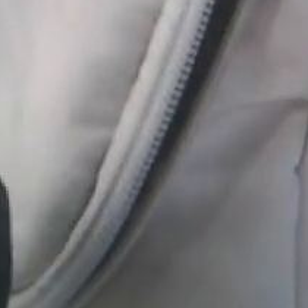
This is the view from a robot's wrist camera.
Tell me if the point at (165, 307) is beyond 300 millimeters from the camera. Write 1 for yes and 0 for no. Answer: 0
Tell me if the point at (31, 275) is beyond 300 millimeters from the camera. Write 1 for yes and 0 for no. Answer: 0
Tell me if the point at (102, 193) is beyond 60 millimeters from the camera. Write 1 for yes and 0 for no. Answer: 1
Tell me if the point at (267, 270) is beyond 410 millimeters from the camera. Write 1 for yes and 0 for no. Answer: 0
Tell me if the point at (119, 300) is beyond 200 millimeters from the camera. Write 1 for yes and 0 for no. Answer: 0
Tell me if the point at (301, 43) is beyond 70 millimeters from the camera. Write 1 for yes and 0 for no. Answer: 1
